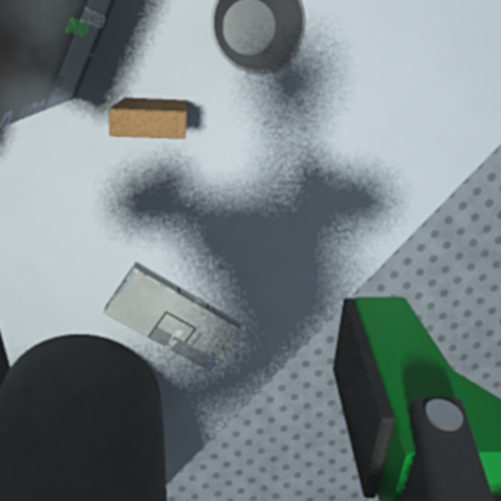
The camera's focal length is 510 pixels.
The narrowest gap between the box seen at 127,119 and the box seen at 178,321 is 0.092 metres.
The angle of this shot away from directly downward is 23°.
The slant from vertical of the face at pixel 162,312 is 90°.
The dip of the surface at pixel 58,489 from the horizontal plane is 89°.
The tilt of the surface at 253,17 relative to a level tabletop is 0°.
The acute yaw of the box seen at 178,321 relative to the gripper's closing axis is 34°.
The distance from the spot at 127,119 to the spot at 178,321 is 0.152 metres.
